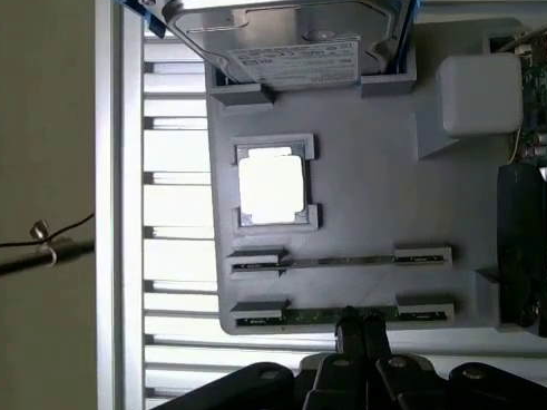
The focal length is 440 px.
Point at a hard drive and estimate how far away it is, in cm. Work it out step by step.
Location: (306, 33)
Edges: (187, 43), (407, 26)
Size in the image = sqrt((407 - 187)^2 + (43 - 26)^2) = 221 px
Actual size ≈ 9.8 cm
Distance = focal length * actual size / size in the image = 440 * 9.8 / 221 = 19.5 cm
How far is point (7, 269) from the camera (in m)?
0.45
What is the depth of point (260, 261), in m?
0.28
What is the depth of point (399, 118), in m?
0.29
